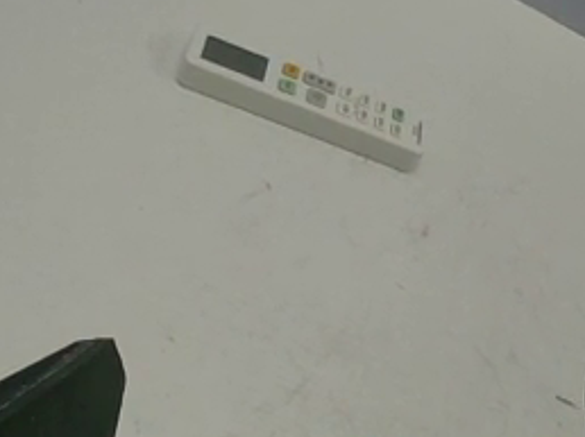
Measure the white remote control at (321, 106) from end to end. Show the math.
True size ≈ 14.4 cm
Edge pixels: (186, 53), (421, 145)
Size in pixels = √((421 − 186)² + (145 − 53)²) = 252 px
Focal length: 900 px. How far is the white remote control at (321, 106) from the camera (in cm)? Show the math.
Distance = focal length × true size ÷ size in pixels = 900 × 14.4 ÷ 252 = 51.4 cm
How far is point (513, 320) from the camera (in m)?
0.509
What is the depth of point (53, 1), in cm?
49.8
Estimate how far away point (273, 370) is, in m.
0.425
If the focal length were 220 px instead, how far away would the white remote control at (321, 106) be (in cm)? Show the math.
Distance = focal length × true size ÷ size in pixels = 220 × 14.4 ÷ 252 = 12.6 cm
